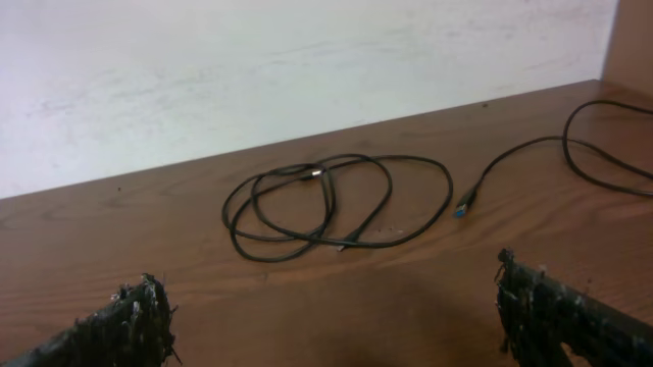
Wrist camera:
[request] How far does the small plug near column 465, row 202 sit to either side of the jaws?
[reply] 6.3 in right
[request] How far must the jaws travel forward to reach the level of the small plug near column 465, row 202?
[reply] 10.2 in
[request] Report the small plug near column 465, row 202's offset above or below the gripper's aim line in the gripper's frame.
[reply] 4.1 in down
